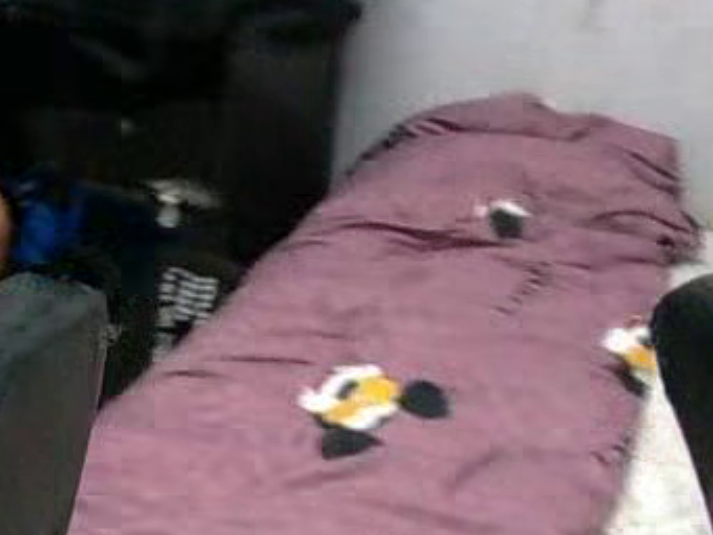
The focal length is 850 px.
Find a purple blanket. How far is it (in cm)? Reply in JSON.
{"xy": [343, 506], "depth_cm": 66.2}
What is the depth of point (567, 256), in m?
1.05
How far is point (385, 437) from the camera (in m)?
0.74
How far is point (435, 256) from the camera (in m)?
1.04
